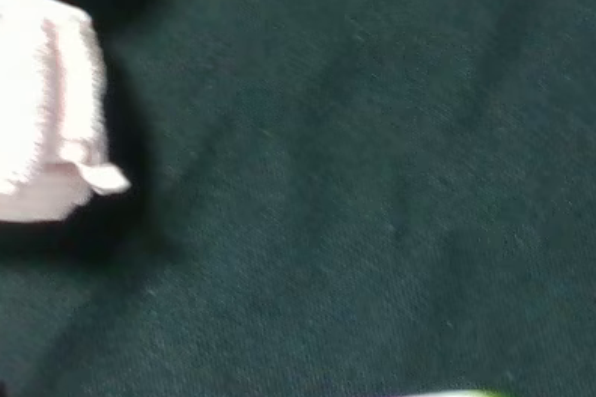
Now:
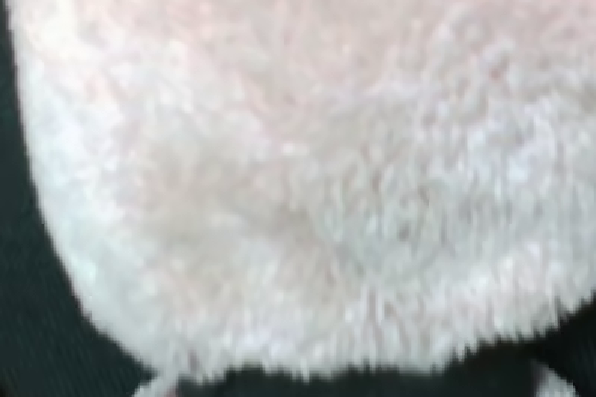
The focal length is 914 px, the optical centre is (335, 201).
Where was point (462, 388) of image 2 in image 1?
out of view
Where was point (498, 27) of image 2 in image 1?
out of view
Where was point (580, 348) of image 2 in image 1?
[111, 42]
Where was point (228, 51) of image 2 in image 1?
out of view
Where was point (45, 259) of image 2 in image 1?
out of view
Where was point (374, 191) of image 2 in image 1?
out of view
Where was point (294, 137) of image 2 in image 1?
out of view
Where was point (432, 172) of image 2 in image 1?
out of view
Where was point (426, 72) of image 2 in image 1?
out of view
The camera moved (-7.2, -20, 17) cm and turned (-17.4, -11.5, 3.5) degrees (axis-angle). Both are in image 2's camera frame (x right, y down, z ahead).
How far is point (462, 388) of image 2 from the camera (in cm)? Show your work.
In image 1: out of view, so can't triangulate
Depth by eye ~ 12.5 cm
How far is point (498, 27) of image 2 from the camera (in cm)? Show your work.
In image 1: out of view, so can't triangulate
Depth by eye ~ 8.8 cm
